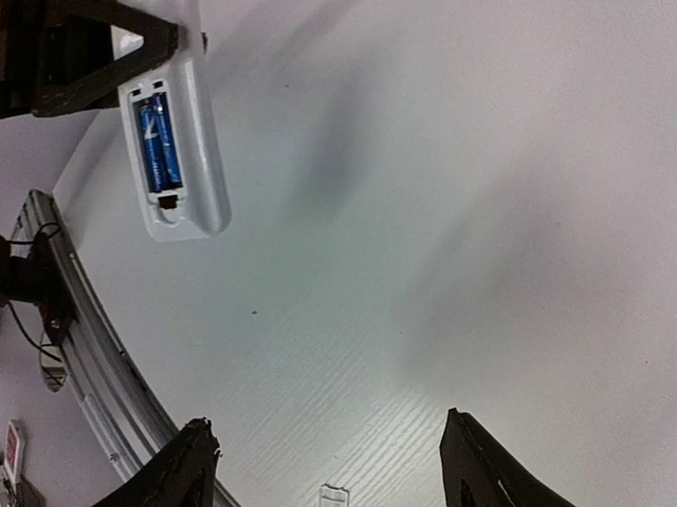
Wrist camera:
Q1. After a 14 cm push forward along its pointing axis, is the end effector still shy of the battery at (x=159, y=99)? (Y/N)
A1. N

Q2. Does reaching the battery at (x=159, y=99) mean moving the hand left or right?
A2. left

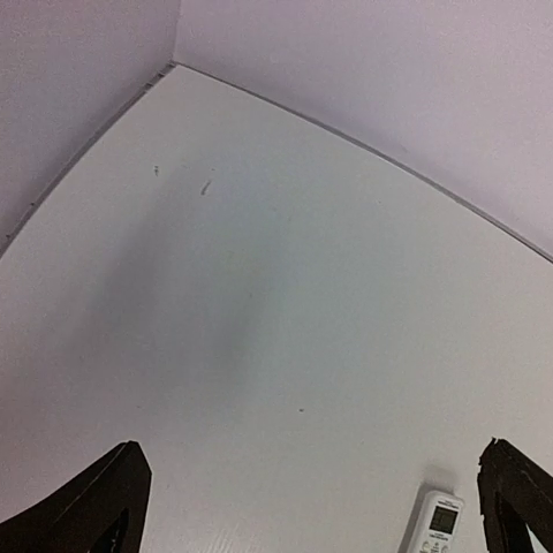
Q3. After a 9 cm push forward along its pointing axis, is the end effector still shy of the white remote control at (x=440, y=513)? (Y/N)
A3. Y

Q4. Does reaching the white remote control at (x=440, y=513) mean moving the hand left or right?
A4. right

